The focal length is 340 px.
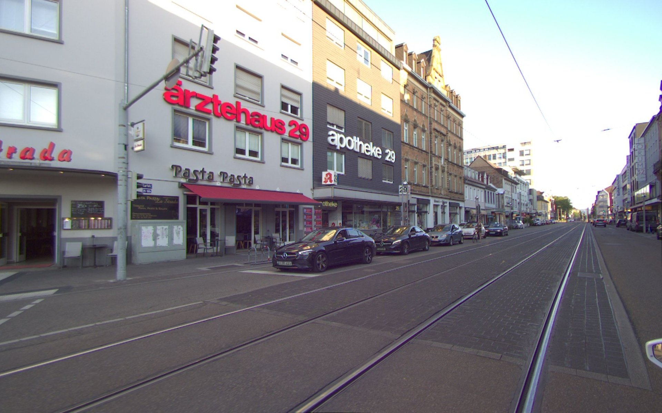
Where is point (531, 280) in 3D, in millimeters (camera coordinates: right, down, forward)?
(4607, 1608, 7917)

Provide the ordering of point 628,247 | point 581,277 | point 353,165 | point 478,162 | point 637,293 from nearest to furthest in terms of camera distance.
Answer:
point 637,293
point 581,277
point 628,247
point 353,165
point 478,162

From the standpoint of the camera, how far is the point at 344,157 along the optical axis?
25.6 meters

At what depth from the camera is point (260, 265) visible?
12.7 m

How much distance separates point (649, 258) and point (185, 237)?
1851cm

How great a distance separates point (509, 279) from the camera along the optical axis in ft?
26.7

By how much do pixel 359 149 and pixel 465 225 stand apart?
38.3ft

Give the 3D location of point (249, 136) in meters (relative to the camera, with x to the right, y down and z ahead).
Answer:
(-4.63, -3.82, 18.66)

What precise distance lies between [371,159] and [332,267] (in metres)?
19.0

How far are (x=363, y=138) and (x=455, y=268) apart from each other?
19.1 m

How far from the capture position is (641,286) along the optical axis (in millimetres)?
7506

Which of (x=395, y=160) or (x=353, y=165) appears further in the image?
(x=395, y=160)

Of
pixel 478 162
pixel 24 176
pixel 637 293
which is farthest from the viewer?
pixel 478 162

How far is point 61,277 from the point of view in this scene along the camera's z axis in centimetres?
982

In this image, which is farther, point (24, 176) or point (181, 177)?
point (181, 177)

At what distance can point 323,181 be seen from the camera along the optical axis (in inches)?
877

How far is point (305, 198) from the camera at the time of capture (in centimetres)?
1956

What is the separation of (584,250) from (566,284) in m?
9.06

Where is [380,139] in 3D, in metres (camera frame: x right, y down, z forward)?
(4.20, -5.95, 30.11)

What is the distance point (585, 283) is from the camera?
24.2 ft

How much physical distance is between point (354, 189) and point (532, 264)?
14274 millimetres

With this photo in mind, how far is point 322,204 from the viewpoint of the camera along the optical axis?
23.4 m

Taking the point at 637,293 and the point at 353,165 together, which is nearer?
the point at 637,293
